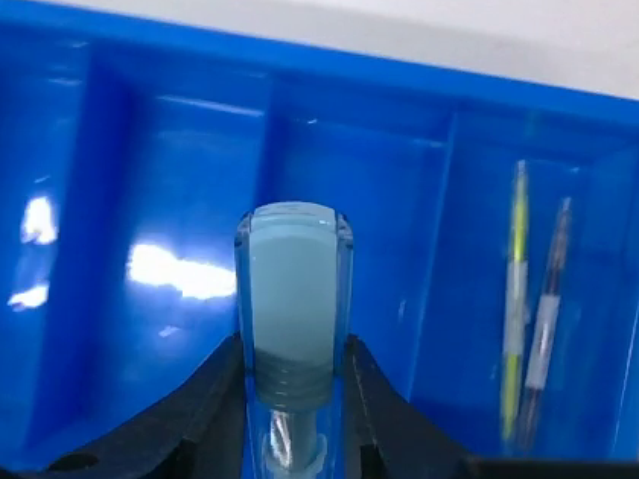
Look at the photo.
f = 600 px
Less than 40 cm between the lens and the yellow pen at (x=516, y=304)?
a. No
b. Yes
b
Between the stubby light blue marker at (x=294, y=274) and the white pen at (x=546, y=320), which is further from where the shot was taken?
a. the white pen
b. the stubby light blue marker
a
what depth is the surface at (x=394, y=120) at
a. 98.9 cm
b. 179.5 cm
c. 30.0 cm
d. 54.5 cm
c
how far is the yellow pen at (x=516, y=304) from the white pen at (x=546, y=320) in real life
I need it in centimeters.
1.8 cm.
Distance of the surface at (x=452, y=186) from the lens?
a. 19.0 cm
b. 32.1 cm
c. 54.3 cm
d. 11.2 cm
b
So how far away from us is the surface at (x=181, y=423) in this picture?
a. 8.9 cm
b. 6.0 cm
a
